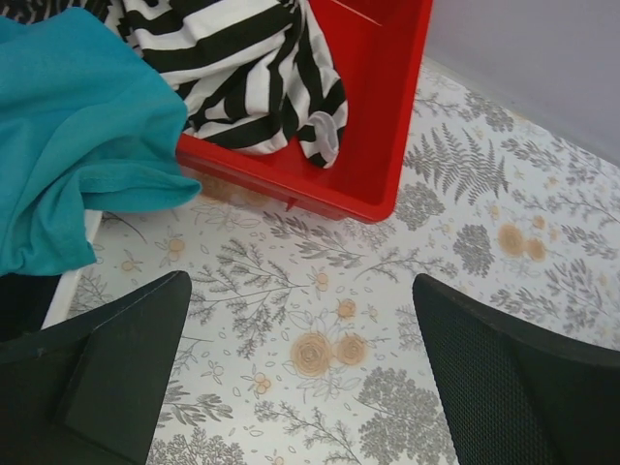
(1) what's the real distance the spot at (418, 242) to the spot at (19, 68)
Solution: Around 14.4 inches
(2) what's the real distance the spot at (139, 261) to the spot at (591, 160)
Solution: Around 24.0 inches
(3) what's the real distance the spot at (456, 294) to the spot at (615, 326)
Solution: Around 20.9 inches
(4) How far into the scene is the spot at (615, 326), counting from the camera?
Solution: Around 19.3 inches
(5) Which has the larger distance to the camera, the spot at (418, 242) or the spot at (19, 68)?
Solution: The spot at (418, 242)
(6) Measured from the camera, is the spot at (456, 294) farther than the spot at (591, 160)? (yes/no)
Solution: No
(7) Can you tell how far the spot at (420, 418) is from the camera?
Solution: Around 14.8 inches
